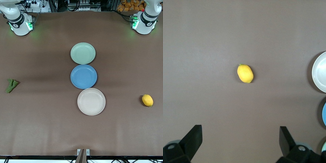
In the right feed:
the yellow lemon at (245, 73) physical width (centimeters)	6.8
